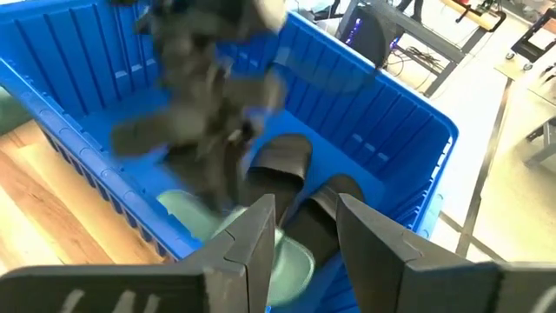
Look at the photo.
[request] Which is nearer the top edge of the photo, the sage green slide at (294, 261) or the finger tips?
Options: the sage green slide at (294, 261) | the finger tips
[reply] the finger tips
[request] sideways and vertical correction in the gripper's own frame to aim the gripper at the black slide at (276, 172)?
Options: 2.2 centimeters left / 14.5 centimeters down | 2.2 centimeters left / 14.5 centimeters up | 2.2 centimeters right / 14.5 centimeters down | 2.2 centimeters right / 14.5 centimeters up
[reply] 2.2 centimeters left / 14.5 centimeters down
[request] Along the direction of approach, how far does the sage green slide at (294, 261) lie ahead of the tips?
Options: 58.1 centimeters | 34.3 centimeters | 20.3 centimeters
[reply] 20.3 centimeters
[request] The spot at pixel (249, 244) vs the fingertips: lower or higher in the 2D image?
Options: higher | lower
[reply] lower
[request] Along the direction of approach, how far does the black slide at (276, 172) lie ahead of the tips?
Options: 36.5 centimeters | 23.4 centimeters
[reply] 36.5 centimeters
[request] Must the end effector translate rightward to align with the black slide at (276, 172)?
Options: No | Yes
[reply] No
